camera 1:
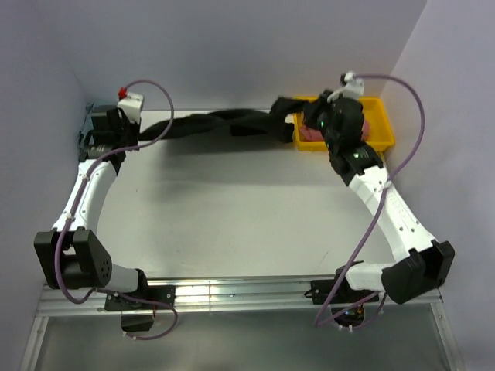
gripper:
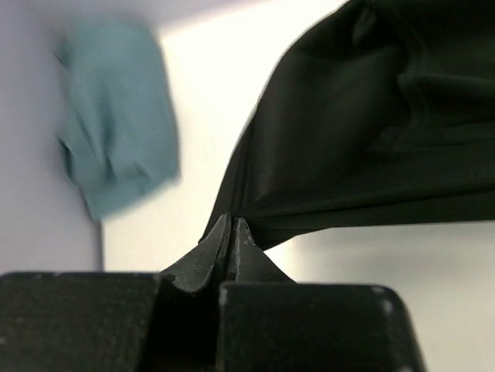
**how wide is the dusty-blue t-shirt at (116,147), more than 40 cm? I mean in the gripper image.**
No

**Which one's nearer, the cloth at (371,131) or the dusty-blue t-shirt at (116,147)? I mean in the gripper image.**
The cloth

